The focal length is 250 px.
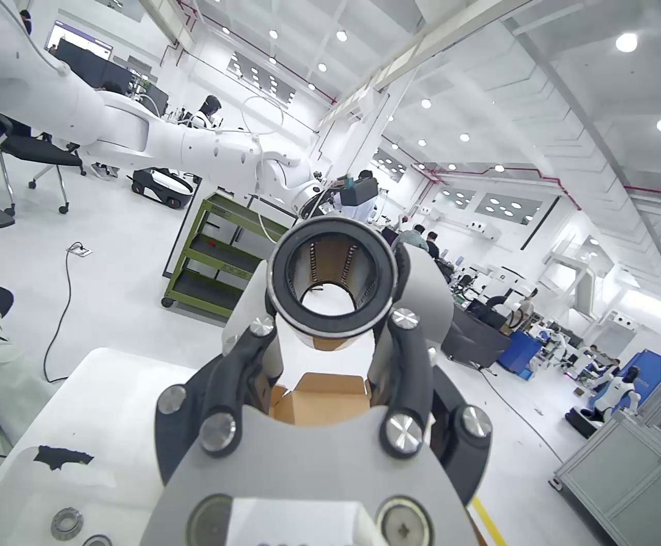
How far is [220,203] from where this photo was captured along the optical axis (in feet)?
4.574

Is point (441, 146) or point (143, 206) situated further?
point (441, 146)

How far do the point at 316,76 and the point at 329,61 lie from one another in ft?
3.115

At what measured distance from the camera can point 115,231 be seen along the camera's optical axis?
6.356 ft

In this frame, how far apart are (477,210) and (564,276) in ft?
8.146

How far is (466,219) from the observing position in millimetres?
6478

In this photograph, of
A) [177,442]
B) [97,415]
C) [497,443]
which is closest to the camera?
[177,442]

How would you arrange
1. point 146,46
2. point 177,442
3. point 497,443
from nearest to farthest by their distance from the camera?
point 177,442 → point 497,443 → point 146,46

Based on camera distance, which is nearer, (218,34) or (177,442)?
(177,442)

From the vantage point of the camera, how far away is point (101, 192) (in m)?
2.373

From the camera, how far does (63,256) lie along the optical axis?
1.425 m

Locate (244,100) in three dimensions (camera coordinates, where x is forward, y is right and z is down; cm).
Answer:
(586.0, -192.1, -393.1)

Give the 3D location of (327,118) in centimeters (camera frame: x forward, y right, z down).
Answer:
(619.2, 9.6, -367.1)

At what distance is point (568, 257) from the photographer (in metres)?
4.978

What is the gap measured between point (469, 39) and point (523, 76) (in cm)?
82.2

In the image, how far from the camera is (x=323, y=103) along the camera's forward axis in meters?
6.384

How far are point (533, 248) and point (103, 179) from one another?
24.725 feet

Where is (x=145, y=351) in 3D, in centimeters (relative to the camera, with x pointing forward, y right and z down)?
(120.3, -88.9, 44.5)

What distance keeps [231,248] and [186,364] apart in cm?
76.8

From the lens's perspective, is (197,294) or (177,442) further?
(197,294)

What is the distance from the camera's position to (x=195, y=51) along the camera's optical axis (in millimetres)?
5518

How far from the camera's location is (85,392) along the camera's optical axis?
1.416ft

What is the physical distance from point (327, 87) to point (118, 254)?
6.420m
